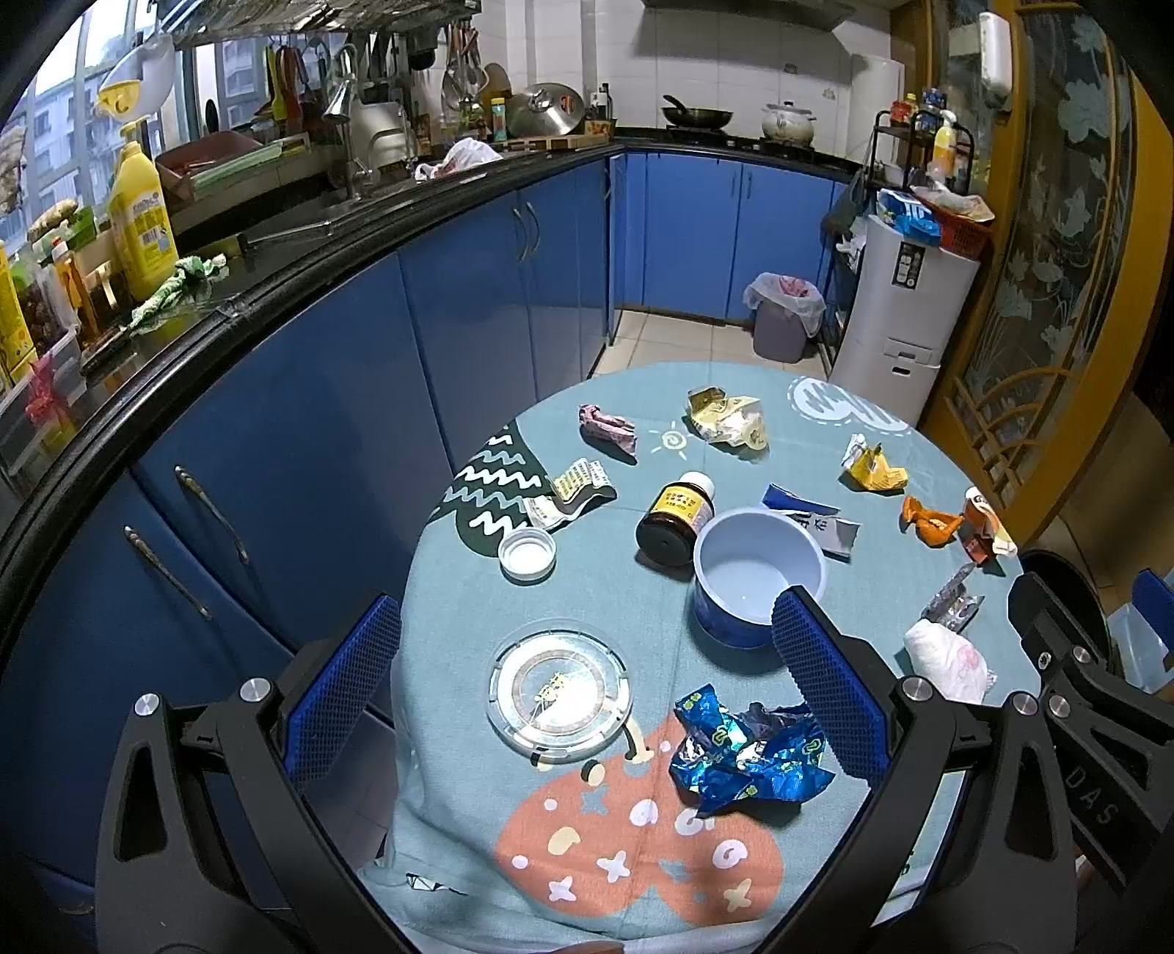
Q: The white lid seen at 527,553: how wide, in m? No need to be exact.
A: approx. 0.04 m
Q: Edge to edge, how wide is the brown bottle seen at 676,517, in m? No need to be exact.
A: approx. 0.04 m
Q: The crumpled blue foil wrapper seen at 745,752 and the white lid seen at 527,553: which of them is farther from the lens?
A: the white lid
